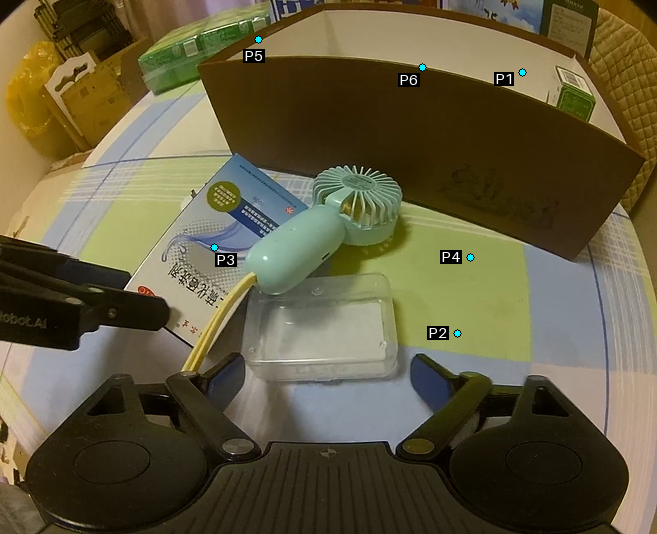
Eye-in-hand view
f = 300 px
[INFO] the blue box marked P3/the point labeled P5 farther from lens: point labeled P5
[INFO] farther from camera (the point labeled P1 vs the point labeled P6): point labeled P1
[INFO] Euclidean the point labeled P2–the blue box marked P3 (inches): 6.3
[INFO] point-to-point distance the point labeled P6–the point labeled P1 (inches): 10.3
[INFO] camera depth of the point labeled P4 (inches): 8.3
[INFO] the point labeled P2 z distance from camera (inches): 7.2
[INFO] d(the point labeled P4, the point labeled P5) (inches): 11.6
